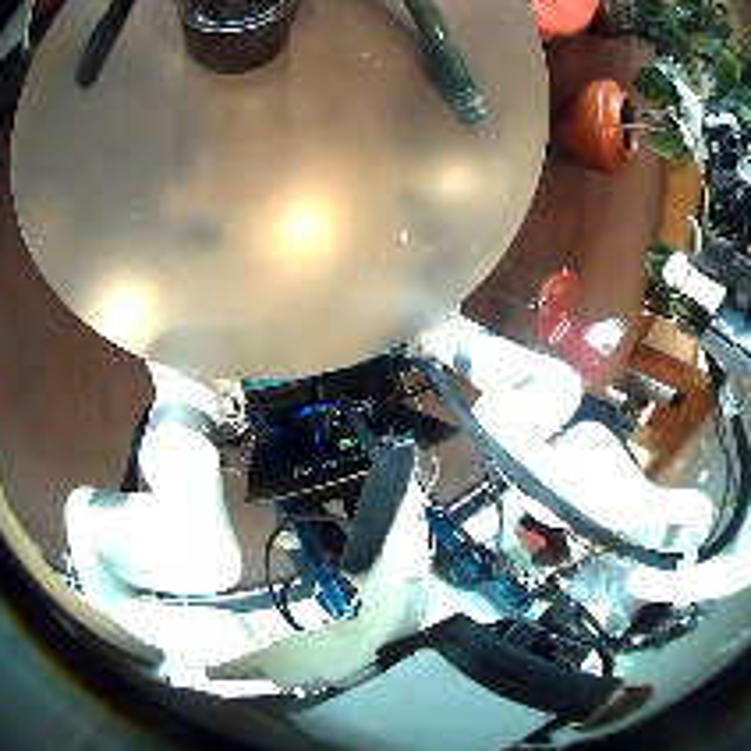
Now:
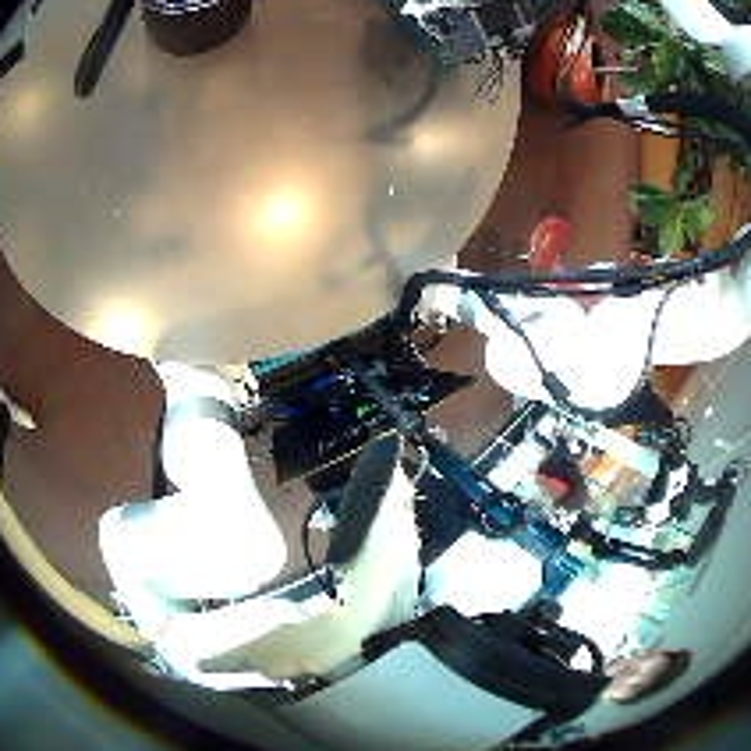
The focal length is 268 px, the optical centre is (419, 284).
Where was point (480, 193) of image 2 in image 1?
[495, 244]
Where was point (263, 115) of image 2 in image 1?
[293, 141]
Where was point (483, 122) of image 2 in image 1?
[507, 175]
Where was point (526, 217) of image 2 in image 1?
[539, 265]
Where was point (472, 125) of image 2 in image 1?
[496, 177]
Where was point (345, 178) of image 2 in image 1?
[363, 216]
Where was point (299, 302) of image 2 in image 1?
[299, 330]
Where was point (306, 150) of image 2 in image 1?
[329, 183]
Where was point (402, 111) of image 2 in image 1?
[427, 154]
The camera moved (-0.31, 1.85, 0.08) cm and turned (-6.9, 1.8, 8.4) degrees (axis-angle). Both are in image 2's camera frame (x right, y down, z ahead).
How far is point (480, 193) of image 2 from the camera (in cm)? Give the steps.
Same point in image 1: (495, 244)
Lens distortion: small
Corrected for the turn = (495, 244) rotated by (6.9, -1.8, -8.4) degrees = (479, 200)
Shift in y = 200 − 193 = 7 px, too small to triangulate
Depth by eye ≈ 47.9 cm
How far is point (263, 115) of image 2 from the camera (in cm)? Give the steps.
Same point in image 1: (293, 141)
Lens distortion: too large to triangulate
Depth by eye ≈ 23.5 cm
